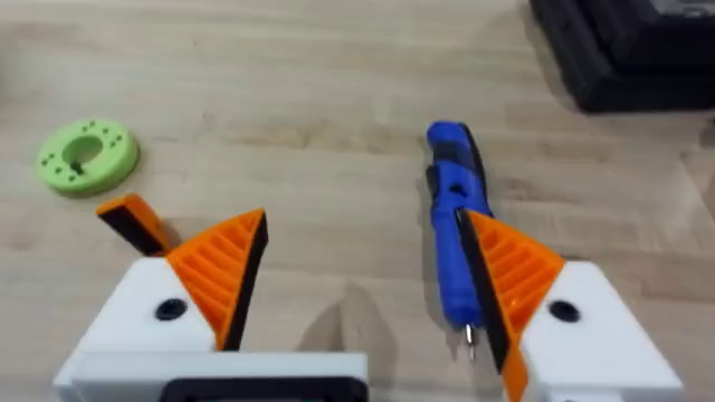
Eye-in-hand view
How much more distant from the viewpoint is point (205, 174) than point (24, 375)? Use millimetres. Number only.
95
I need the actual distance from point (458, 260) to point (342, 258), not the on-screen one. Use millimetres. Number only.
104
Who's closer to the camera, point (259, 118) or point (458, 260)?
point (458, 260)
